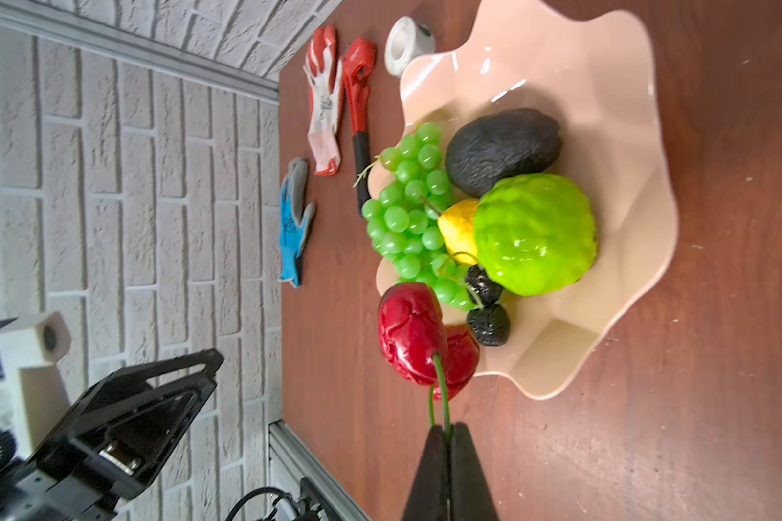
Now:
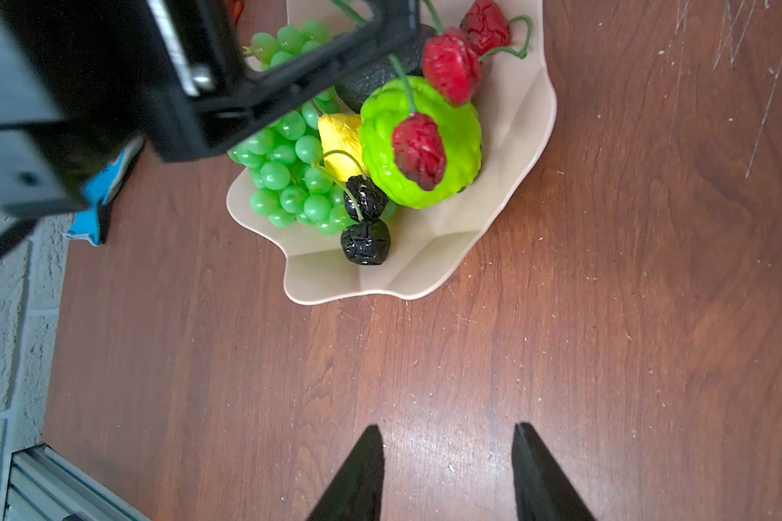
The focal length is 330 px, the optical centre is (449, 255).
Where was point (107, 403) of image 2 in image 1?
[315, 404]
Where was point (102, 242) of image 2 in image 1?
[299, 285]
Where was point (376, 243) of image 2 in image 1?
[497, 331]
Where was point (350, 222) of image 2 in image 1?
[472, 306]
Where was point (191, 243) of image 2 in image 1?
[354, 290]
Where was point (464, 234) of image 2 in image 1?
[583, 331]
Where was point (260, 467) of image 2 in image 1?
hidden
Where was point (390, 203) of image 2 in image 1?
[506, 290]
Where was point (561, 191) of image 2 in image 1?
[698, 269]
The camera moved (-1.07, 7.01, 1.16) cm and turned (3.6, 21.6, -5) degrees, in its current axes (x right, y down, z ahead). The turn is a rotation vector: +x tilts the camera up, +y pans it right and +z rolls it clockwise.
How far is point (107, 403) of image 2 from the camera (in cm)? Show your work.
Match in image 1: (315, 404)
Lens distortion: small, but non-square pixels can throw off triangulation
Estimated depth ≈ 43.6 cm
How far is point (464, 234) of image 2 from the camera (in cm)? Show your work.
Match in image 1: (583, 331)
Lens distortion: small
With the camera's turn undone = (583, 331) rotated by (-3.6, -21.6, 5) degrees = (446, 353)
Shift in y = 353 - 234 = 119 px
Pixels from centre = 353 - 255 = 98 px
Depth = (focal length × move down - pixels from centre × move ahead) / shift = (330 × 7.01 - 98 × 1.16) / 119 = (2313.3 - 113.68) / 119 = 2199.62 / 119 = 18.5 cm
